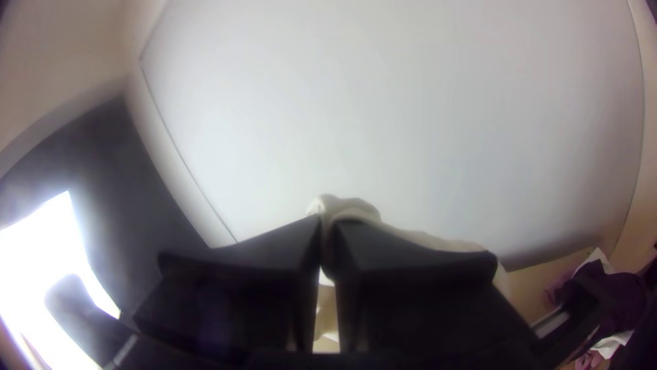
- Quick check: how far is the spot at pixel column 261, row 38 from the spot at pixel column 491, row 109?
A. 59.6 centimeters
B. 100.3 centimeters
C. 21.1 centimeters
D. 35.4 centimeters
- A. 59.6 centimeters
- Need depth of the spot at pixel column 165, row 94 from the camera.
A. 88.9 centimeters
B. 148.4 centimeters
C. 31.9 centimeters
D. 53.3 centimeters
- A. 88.9 centimeters
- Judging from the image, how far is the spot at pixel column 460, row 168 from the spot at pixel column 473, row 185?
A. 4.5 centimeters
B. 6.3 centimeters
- B. 6.3 centimeters
